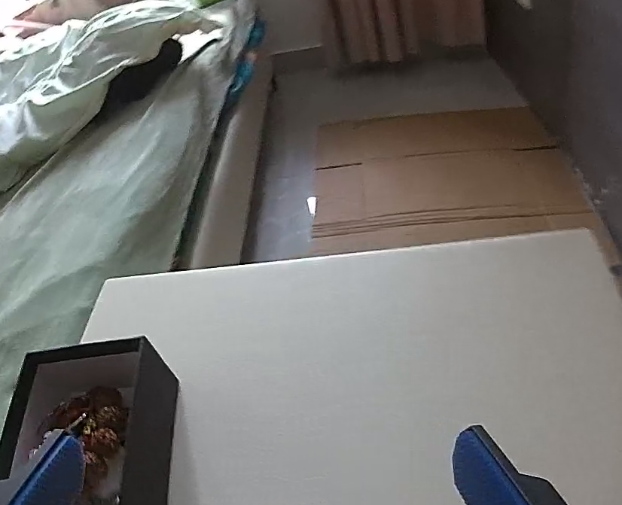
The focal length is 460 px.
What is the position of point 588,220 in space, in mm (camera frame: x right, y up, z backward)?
(640, 90, -929)

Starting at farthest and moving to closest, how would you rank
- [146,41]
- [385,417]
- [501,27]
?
[501,27] → [146,41] → [385,417]

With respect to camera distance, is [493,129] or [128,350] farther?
[493,129]

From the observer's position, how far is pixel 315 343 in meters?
0.32

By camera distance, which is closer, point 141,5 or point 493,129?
point 141,5

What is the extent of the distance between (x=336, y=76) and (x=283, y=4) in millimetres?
338

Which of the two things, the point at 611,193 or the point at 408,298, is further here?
the point at 611,193

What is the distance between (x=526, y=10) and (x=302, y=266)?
1.21 m

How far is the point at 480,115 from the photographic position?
130.1 cm

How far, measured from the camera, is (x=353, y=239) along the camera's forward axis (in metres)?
1.04

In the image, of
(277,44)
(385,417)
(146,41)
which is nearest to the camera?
(385,417)

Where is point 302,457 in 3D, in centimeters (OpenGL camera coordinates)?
(-0.4, -12.5, -26.4)

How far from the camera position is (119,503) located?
19.9 cm

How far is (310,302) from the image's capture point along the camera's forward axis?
0.35 meters

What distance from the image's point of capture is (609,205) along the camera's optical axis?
2.868 ft

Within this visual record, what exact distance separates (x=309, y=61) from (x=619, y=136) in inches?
47.62

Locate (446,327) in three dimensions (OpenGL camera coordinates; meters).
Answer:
(0.095, -0.050, -0.311)

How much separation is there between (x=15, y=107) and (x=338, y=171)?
812mm

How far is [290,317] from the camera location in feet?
1.13

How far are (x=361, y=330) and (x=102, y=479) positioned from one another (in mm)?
201

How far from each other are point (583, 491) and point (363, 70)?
166.4cm

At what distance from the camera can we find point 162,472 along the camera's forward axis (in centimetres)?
25.8

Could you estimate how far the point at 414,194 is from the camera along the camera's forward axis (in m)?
1.10
